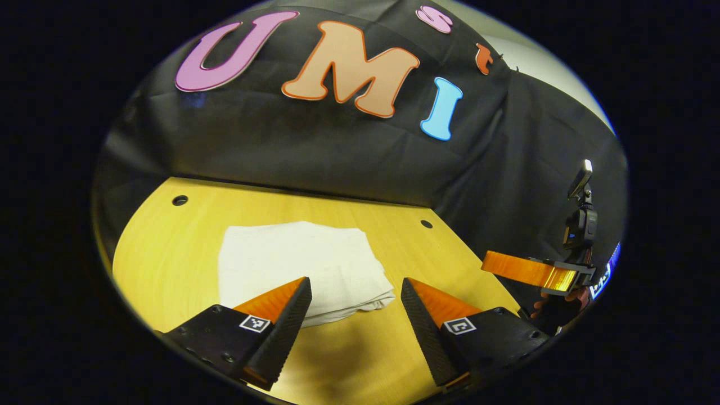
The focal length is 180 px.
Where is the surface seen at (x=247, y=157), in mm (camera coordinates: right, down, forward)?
(-298, -148, 397)

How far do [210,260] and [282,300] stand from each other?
0.962 ft

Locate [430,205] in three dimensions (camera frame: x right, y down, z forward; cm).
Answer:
(31.3, -0.8, 75.7)

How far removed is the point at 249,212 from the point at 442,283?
547mm

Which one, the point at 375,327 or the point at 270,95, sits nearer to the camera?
the point at 375,327

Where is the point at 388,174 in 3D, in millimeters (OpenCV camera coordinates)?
(98, -124, 588)

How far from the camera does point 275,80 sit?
0.916 ft

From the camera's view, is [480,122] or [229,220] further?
[480,122]

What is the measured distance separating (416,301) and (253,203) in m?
0.495

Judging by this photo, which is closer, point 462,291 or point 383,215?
point 462,291

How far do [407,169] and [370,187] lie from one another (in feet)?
0.488

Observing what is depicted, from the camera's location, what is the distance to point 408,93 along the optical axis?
0.423m

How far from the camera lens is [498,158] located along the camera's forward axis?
609 mm

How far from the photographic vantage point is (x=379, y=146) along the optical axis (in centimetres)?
51.4

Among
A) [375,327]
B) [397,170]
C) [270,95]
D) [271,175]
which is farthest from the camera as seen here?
[397,170]

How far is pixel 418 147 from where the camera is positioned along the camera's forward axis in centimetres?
55.9

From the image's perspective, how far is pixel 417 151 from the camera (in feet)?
1.856

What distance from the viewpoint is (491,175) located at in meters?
0.649

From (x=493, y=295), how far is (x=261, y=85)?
900 mm

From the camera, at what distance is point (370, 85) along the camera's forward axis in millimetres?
376

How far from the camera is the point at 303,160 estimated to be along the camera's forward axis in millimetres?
462

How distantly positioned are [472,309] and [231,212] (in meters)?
0.519

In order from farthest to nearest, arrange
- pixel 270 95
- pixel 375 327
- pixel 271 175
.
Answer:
pixel 271 175 → pixel 270 95 → pixel 375 327
